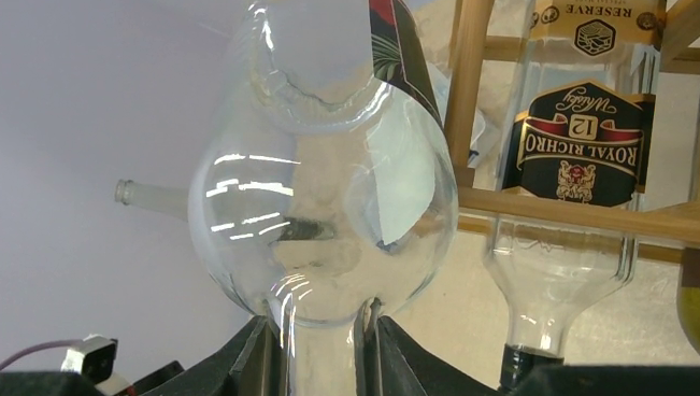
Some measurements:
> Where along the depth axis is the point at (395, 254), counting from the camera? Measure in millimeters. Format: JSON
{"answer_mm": 133}
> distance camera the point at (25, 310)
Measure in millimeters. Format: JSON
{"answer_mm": 714}
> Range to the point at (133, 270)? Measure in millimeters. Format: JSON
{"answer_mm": 802}
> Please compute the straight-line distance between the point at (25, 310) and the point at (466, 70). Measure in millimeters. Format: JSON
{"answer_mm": 799}
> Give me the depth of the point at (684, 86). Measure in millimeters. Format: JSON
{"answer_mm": 355}
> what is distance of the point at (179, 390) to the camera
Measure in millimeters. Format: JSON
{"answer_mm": 78}
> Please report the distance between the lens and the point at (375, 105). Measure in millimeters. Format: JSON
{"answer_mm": 145}
